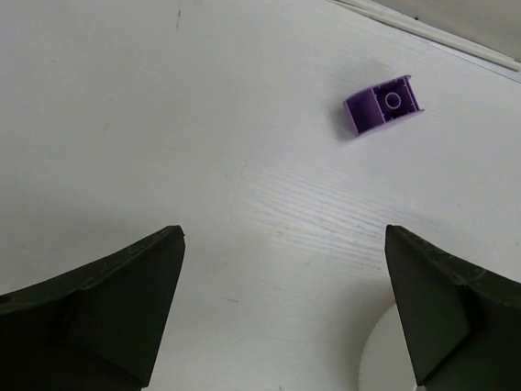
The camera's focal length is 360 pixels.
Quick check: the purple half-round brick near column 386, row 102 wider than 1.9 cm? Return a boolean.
True
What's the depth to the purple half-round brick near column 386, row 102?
Roughly 30.3 cm.
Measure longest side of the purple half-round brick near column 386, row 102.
Roughly 5.5 cm.
